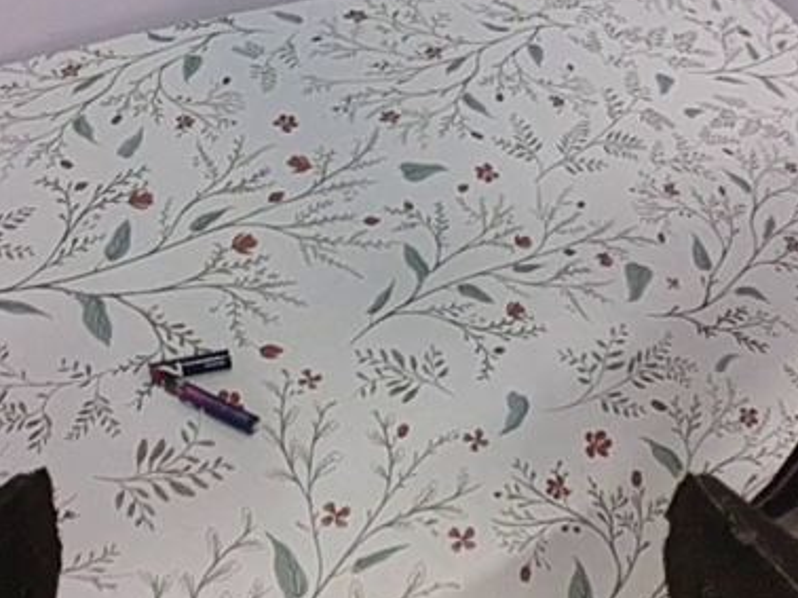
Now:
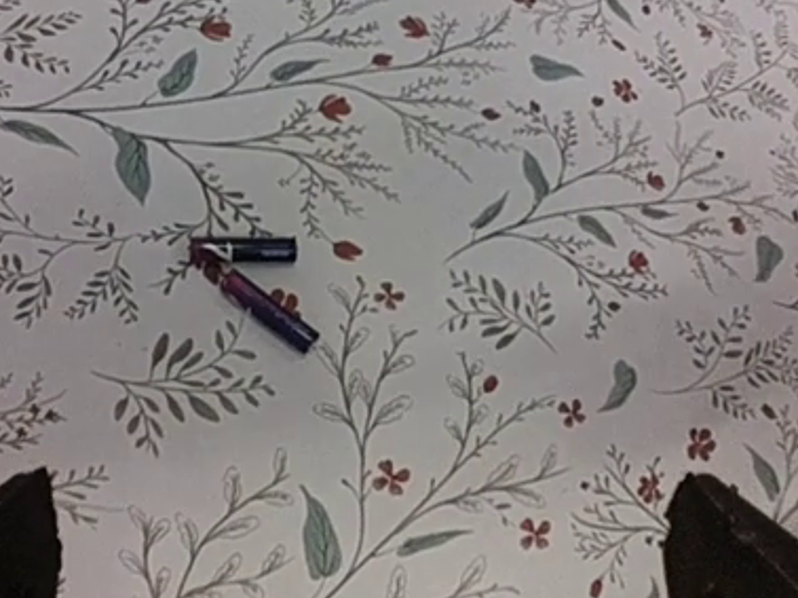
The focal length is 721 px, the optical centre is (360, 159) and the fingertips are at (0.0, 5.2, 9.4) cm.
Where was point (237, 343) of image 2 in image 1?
[199, 436]
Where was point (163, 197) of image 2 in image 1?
[123, 338]
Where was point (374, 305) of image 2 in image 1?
[299, 388]
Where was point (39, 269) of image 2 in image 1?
[39, 409]
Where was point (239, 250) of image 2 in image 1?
[187, 367]
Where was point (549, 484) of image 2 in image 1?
[467, 499]
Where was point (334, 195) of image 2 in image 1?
[254, 311]
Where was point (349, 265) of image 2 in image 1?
[274, 362]
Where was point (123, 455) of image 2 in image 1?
[128, 533]
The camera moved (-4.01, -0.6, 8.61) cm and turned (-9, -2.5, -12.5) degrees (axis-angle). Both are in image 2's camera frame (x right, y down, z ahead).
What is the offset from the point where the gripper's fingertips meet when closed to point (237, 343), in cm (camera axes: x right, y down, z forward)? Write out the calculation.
Same point in image 1: (199, 436)
Lens distortion: too large to triangulate
Depth ≈ 27.1 cm
Right of the camera ≈ -4.7 cm
Down from the camera ≈ 7.1 cm
From the fingertips = (right, down, depth) − fingertips = (-4.7, 7.1, 27.1) − (0.0, 5.2, 9.4) = (-4.7, 1.9, 17.7) cm
Between the fingers? no
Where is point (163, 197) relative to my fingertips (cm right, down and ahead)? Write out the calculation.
Same point in image 1: (123, 338)
Lens distortion: too large to triangulate
Depth ≈ 29.8 cm
Right of the camera ≈ -8.3 cm
Down from the camera ≈ 1.6 cm
From the fingertips = (right, down, depth) − fingertips = (-8.3, 1.6, 29.8) − (0.0, 5.2, 9.4) = (-8.3, -3.6, 20.4) cm
Between the fingers? no
